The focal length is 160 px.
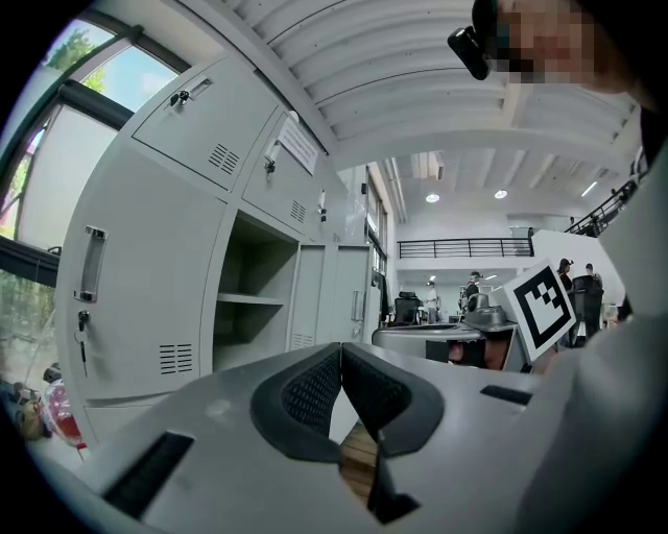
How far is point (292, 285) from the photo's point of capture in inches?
20.25

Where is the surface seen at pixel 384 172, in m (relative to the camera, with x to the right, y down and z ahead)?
(1.481, -2.950, 4.400)

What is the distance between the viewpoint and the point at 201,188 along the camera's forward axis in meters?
0.25

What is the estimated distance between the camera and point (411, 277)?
18.822 ft

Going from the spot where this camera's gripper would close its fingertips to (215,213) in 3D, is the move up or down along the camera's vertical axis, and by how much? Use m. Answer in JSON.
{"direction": "up", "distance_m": 0.172}

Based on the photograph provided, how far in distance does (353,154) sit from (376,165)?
314.6cm

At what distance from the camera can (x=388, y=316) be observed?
10.209ft

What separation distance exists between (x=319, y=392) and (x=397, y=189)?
608.7cm

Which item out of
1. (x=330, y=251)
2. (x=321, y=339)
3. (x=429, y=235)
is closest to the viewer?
(x=321, y=339)

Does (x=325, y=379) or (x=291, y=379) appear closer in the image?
(x=291, y=379)

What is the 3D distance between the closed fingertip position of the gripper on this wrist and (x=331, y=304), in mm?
377

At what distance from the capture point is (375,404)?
0.220 feet

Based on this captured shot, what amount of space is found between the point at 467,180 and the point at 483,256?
278.4 cm

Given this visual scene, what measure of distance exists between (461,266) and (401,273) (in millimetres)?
2306

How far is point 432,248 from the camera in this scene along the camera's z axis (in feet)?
18.11

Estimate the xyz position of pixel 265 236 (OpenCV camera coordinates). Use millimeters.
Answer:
(-255, -110, 530)

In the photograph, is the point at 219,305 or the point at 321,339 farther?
the point at 219,305

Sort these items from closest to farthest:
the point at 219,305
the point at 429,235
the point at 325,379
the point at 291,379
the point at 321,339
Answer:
1. the point at 291,379
2. the point at 325,379
3. the point at 321,339
4. the point at 219,305
5. the point at 429,235

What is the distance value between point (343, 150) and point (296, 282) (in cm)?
165.1

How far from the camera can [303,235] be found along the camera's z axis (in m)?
0.56

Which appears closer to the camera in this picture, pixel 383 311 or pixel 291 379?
pixel 291 379

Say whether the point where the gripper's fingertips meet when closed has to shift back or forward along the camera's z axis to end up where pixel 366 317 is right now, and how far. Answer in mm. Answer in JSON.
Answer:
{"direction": "forward", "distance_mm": 349}

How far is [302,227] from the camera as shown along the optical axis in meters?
0.56

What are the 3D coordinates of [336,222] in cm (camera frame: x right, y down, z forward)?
(-0.2, -22.7, 79.3)

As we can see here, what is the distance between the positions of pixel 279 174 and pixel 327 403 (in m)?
0.56

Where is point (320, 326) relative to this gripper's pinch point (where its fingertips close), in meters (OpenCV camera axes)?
(-0.058, 0.133, 0.360)

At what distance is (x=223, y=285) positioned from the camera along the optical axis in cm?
64.7
